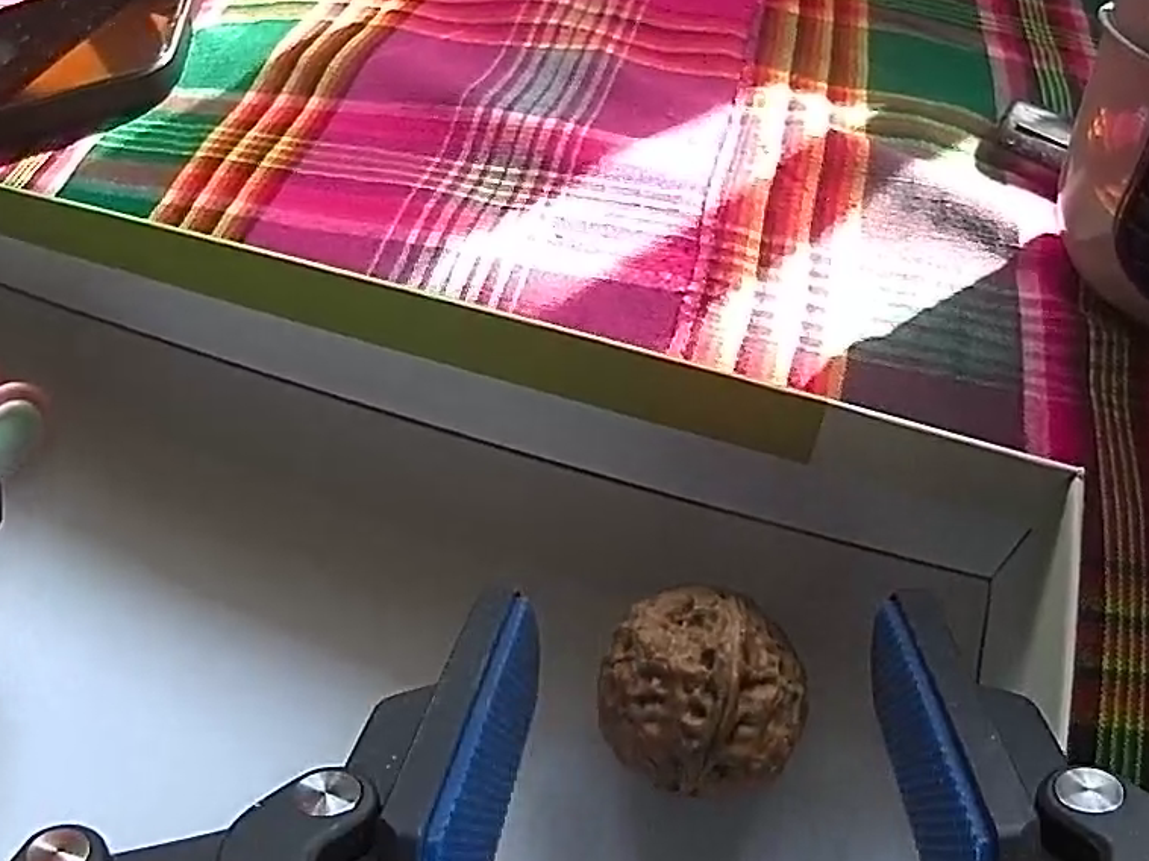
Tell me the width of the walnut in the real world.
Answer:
about 2.7 cm
